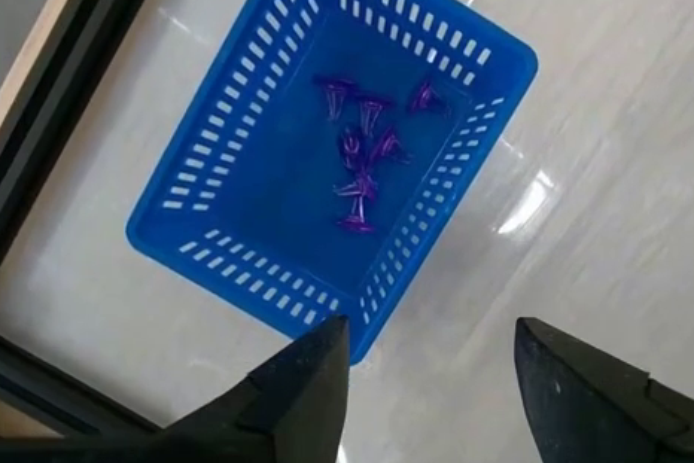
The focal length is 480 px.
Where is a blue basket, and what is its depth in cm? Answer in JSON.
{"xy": [239, 210], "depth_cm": 24.8}
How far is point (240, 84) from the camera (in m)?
0.21
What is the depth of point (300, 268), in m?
0.25
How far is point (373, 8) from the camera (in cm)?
21.6
